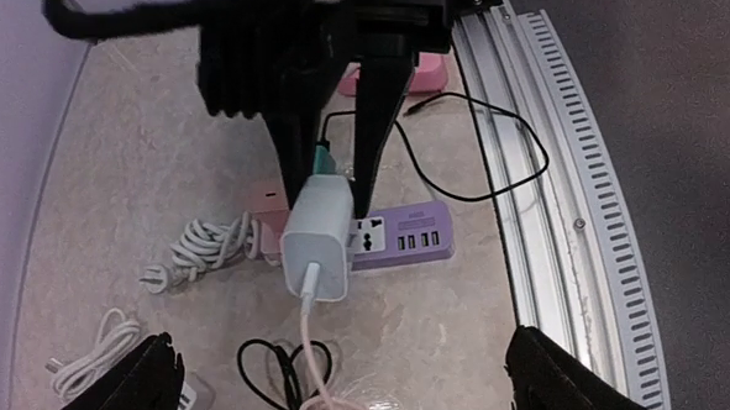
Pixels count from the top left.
From the tips of the fingers, how far forward along the approach axis is the white block adapter? No need to be exact.

For the fingertips to be even with the white block adapter, the arm must advance 8 cm.

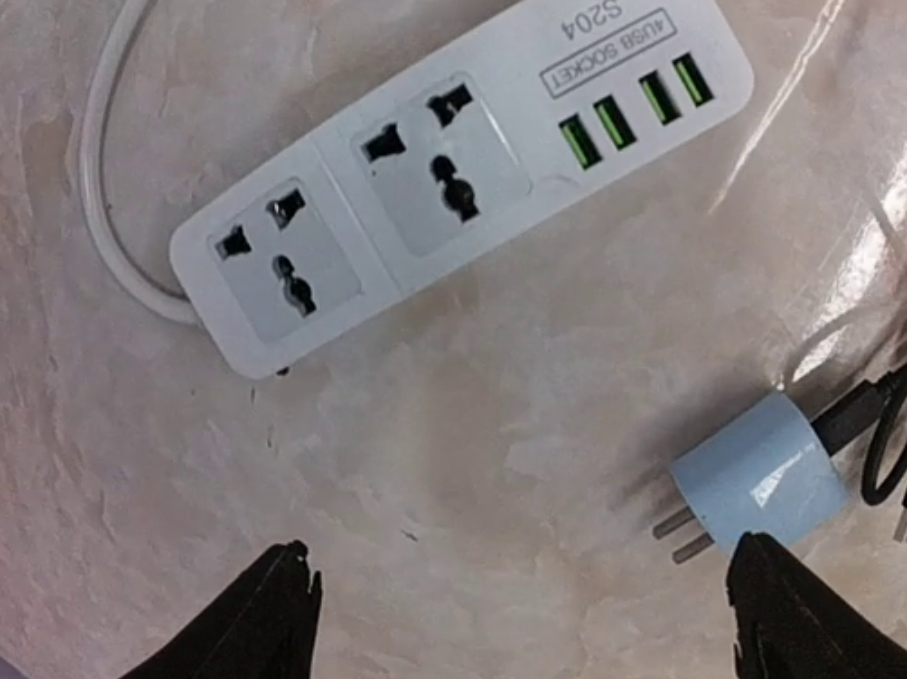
From the tips of the fingers, how far forward along the approach axis is the white power strip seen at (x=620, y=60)? No need to be exact.

For the fingertips to be even with the white power strip, the arm must advance 9 cm.

